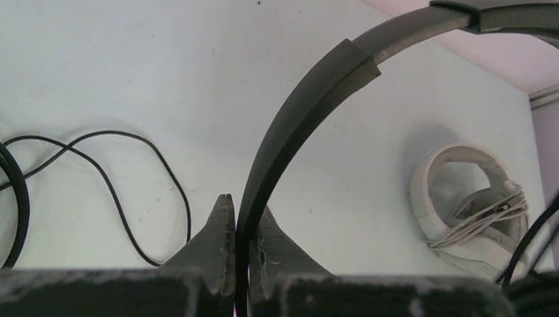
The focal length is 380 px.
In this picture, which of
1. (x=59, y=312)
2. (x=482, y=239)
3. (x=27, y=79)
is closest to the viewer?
(x=59, y=312)

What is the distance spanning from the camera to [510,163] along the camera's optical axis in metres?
0.760

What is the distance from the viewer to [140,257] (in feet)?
1.191

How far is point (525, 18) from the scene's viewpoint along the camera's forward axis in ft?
0.278

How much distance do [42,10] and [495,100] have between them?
0.801 meters

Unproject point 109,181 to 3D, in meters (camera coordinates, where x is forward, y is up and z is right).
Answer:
(0.364, -0.023, -0.169)

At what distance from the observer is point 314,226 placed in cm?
48.1

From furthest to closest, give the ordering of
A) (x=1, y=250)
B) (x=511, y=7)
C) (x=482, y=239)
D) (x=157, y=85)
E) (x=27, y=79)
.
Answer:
(x=482, y=239)
(x=157, y=85)
(x=27, y=79)
(x=1, y=250)
(x=511, y=7)

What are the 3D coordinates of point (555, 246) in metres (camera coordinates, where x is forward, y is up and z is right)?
(0.780, -0.173, 0.539)

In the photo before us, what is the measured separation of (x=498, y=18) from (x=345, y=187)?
1.470 ft

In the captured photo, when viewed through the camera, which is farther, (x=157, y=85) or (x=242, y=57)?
(x=242, y=57)

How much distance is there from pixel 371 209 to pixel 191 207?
262 mm

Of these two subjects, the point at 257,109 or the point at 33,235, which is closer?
the point at 33,235

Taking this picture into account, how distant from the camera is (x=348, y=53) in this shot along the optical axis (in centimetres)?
8.9

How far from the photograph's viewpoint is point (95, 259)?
34.2 cm

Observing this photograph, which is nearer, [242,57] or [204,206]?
[204,206]

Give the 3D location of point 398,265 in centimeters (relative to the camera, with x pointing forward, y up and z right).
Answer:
(53.9, -14.8, 16.4)

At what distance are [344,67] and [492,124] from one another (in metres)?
0.784

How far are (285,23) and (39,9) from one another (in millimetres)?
313

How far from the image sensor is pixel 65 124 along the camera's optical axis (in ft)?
1.171

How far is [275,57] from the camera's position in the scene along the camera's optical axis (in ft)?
1.710

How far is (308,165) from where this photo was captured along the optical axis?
50.2cm

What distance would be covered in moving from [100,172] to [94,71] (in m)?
0.111
